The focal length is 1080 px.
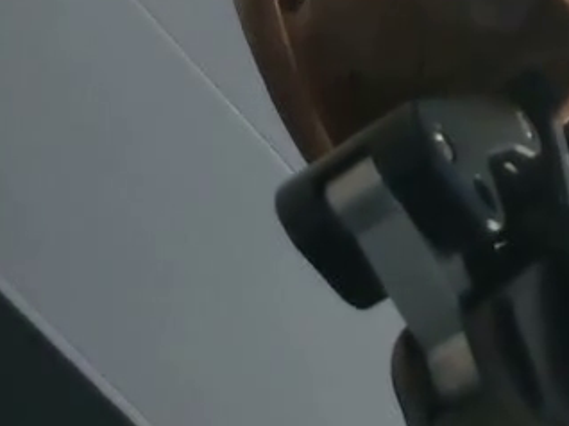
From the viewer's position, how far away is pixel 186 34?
1.096 metres

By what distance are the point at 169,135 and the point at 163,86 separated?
1.96 inches

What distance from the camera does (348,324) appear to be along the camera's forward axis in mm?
1102

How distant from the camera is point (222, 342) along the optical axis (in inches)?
47.12

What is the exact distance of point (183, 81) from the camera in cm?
110.8

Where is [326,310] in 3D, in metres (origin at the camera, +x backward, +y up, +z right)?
(-1.110, -0.100, 0.043)

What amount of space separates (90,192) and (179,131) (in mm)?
154

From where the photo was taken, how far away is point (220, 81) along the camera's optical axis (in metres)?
1.095

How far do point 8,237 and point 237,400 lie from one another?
0.337 meters

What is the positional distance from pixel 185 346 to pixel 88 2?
379 millimetres

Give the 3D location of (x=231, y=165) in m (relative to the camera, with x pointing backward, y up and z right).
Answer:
(-1.109, 0.047, -0.053)

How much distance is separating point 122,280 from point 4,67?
0.854ft

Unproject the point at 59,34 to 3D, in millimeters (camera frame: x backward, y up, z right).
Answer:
(-1172, 183, -230)

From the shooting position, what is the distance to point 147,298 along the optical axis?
123.1 cm

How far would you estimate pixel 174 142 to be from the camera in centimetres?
113.8

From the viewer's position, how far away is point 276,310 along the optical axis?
45.01 inches

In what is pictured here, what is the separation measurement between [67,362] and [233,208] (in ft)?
1.153

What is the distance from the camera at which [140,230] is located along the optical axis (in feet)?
3.947
